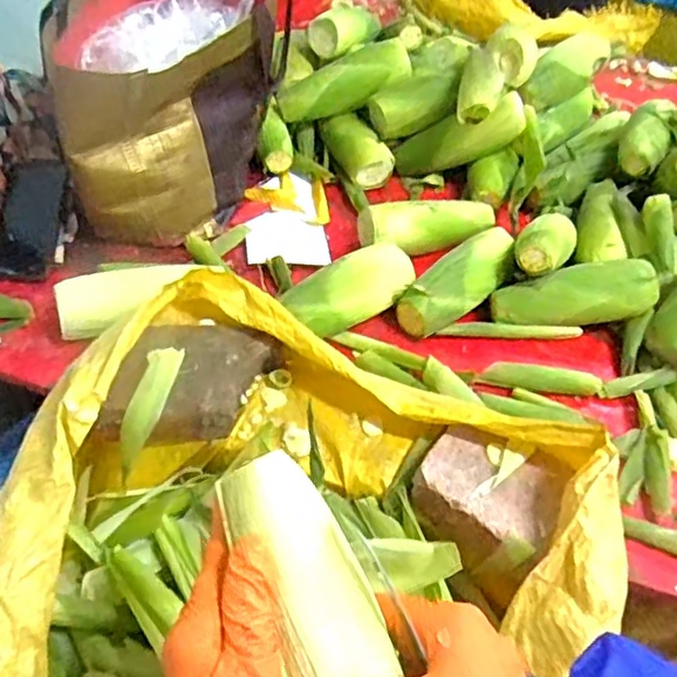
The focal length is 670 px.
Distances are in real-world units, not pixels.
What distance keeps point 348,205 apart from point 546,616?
59.5 cm

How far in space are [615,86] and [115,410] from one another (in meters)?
1.173

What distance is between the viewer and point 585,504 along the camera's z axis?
0.548 metres

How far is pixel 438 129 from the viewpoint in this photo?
959mm

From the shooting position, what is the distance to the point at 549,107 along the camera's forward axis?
3.170 ft

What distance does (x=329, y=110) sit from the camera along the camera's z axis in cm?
94.9

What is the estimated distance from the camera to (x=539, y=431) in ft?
1.951

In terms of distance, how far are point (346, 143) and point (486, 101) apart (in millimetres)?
204

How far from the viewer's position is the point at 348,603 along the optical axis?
0.369 metres

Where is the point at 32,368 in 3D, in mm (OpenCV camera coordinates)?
(-318, 31, 692)

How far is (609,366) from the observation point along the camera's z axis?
80.2cm

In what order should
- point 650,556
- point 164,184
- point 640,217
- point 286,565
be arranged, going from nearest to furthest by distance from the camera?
point 286,565
point 650,556
point 164,184
point 640,217

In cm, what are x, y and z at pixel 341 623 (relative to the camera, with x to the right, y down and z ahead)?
(0.2, 15.6, 36.5)

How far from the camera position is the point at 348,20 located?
1.047 metres

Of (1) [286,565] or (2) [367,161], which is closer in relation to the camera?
(1) [286,565]

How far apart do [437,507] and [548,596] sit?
12.1 centimetres

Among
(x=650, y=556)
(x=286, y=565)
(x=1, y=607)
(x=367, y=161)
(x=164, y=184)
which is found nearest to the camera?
(x=286, y=565)

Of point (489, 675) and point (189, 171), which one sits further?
point (189, 171)

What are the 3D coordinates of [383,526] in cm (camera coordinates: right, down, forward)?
(4.0, 16.8, 59.7)

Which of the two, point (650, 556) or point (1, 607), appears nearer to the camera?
point (1, 607)

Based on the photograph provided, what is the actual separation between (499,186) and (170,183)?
1.488ft

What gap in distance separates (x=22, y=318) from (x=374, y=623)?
21.21 inches

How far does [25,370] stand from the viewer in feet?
2.272
